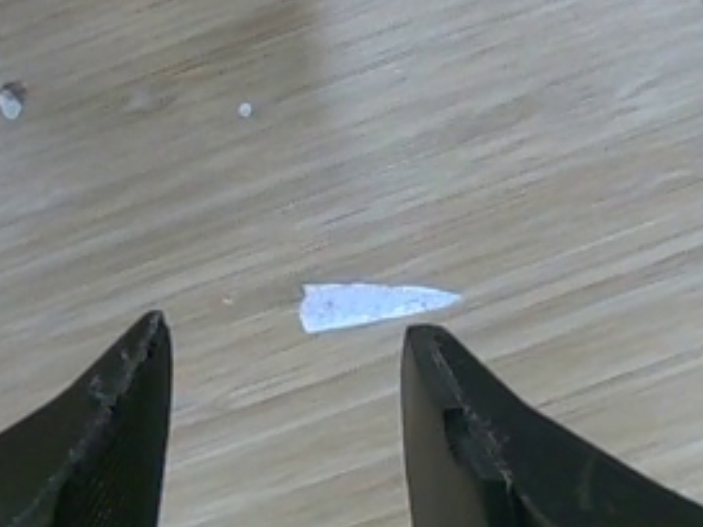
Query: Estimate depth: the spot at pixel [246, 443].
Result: 23.9 centimetres.
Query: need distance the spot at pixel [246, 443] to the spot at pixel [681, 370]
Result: 10.6 centimetres.
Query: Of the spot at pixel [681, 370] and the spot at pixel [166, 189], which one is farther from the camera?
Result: The spot at pixel [681, 370].
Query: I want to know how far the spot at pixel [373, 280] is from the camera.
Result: 22.3 centimetres.
